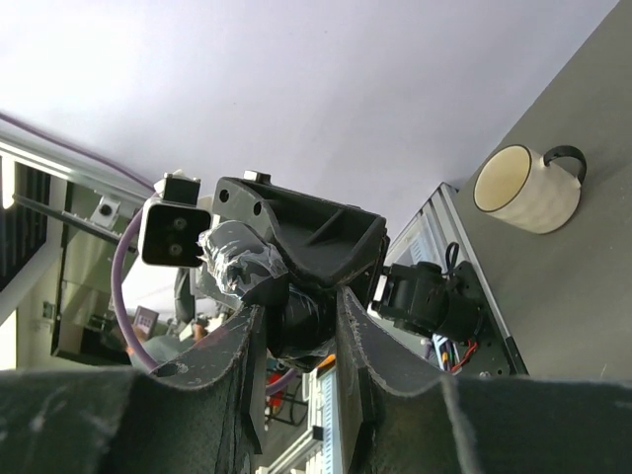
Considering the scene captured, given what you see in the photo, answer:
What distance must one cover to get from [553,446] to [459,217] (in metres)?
0.680

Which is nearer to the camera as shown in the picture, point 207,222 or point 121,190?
point 207,222

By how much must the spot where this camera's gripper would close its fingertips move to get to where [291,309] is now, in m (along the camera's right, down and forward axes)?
(-0.004, 0.003, -0.020)

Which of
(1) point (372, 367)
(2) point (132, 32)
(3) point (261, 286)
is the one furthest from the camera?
(2) point (132, 32)

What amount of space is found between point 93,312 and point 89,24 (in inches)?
175.77

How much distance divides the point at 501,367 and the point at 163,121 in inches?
25.61

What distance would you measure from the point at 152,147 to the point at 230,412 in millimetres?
746

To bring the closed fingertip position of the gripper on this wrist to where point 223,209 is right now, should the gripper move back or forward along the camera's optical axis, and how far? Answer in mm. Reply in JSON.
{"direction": "forward", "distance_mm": 72}

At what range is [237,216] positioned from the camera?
0.210 metres

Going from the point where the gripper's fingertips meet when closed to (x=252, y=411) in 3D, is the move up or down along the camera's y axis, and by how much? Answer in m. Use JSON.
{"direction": "down", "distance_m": 0.017}

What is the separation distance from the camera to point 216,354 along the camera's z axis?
0.272ft

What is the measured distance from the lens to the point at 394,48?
0.594m

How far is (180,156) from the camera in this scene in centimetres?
72.9

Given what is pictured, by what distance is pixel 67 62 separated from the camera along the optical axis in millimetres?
618

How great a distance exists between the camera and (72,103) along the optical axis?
664 mm

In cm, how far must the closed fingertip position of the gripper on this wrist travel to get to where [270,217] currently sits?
4.9

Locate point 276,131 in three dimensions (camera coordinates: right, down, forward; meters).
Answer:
(-0.071, -0.193, 0.689)

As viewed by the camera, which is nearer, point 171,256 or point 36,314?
point 171,256

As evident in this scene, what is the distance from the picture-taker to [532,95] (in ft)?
2.063

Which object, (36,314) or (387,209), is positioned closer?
(387,209)

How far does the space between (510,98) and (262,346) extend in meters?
0.687

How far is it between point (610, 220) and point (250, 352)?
0.464 m

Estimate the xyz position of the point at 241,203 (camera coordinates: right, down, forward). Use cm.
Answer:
(-4.0, -2.0, 21.0)

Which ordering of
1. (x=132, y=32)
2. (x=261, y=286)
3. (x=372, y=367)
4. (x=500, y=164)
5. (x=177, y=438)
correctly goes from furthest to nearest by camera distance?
(x=132, y=32), (x=500, y=164), (x=261, y=286), (x=372, y=367), (x=177, y=438)

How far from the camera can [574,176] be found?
0.447 m

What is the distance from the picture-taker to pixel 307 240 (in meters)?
0.170

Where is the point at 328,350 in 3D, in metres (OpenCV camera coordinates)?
(0.004, 0.039, 0.138)
